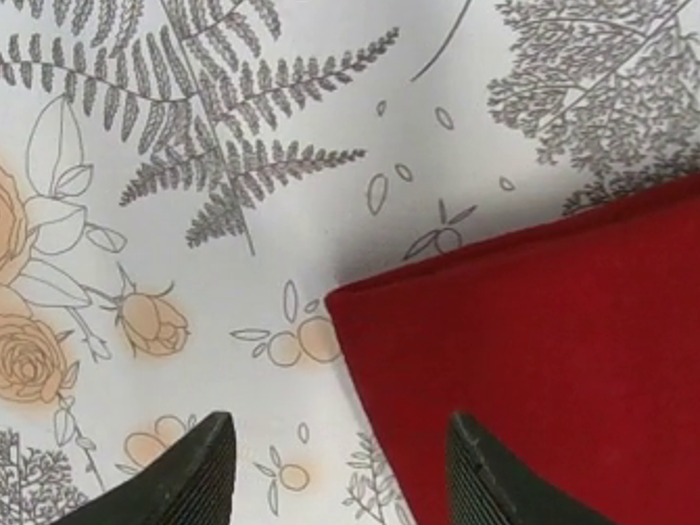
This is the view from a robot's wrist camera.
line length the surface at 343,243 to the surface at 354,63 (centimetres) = 4
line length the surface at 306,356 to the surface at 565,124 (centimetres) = 9
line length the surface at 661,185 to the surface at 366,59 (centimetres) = 7
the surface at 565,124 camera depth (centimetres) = 19
